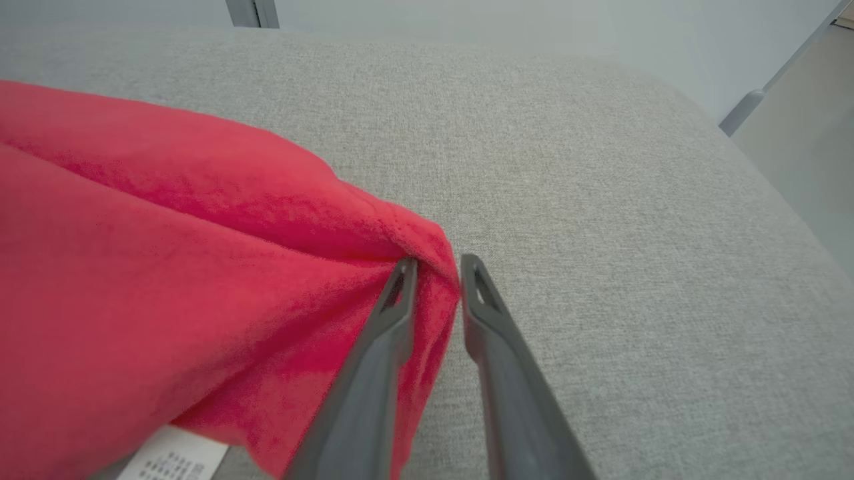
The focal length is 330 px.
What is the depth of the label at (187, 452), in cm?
10.5
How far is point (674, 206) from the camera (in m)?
0.202
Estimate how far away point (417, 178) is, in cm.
18.0
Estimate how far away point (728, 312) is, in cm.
16.2
